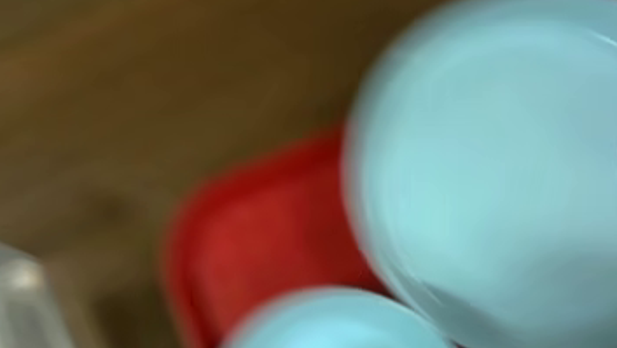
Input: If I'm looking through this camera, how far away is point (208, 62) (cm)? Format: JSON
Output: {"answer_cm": 34.4}
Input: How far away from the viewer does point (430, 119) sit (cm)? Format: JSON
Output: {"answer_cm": 31.0}
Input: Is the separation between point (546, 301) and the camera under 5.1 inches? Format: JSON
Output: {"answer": false}
